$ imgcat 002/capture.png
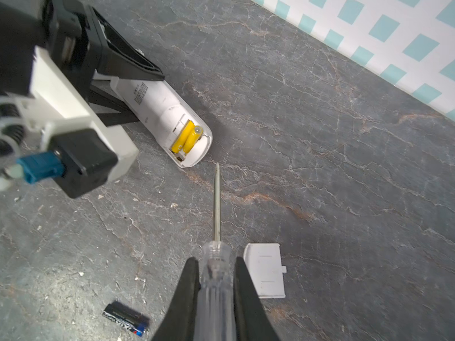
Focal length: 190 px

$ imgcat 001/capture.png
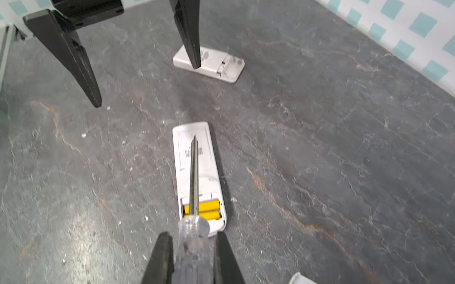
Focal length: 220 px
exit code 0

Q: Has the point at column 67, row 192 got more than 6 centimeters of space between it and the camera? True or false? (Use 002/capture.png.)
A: True
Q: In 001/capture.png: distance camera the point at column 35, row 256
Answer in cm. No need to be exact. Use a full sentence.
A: From where the picture was taken, the point at column 35, row 256 is about 25 centimeters away.
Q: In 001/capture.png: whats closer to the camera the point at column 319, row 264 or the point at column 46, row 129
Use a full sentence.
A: Between the point at column 319, row 264 and the point at column 46, row 129, the lens is nearest to the point at column 319, row 264.
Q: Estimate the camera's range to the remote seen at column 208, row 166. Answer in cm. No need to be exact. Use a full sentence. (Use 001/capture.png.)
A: The remote seen at column 208, row 166 appears at a camera distance of 30 centimeters.
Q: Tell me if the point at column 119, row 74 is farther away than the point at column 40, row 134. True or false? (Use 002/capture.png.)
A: True
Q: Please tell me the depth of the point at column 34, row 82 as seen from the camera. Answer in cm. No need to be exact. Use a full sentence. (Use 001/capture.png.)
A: The camera is separated from the point at column 34, row 82 by 39 centimeters.
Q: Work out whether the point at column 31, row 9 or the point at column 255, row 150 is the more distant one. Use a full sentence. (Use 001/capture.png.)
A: Ranking the point at column 31, row 9 and the point at column 255, row 150 by depth, the farther comes out as the point at column 31, row 9.
